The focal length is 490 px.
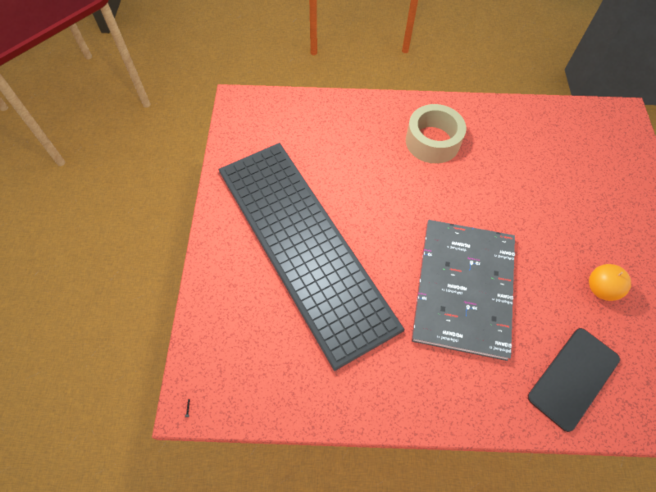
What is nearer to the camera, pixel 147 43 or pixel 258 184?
pixel 258 184

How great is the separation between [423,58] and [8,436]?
1.93 meters

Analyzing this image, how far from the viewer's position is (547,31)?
2121 mm

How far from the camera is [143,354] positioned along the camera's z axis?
1444 mm

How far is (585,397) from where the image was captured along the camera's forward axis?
742 mm

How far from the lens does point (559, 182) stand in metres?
0.94

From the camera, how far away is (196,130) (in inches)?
72.47

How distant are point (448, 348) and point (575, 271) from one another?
272mm

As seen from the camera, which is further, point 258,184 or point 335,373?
point 258,184

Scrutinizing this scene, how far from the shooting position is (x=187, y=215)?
1.67 meters

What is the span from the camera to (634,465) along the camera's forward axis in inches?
51.97

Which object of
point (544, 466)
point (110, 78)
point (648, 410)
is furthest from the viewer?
point (110, 78)

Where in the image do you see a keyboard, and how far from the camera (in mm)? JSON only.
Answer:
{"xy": [311, 257], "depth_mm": 837}

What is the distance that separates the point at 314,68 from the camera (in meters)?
2.00

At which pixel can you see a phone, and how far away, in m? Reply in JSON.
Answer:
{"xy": [573, 380], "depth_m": 0.753}

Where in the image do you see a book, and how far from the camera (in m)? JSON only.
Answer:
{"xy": [466, 290], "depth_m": 0.812}

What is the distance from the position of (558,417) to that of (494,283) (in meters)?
0.22

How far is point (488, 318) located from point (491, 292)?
0.154 ft

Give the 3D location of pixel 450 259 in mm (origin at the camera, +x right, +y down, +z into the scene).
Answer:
(208, 23, 839)

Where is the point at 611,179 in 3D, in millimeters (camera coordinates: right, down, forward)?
(540, -127, 941)
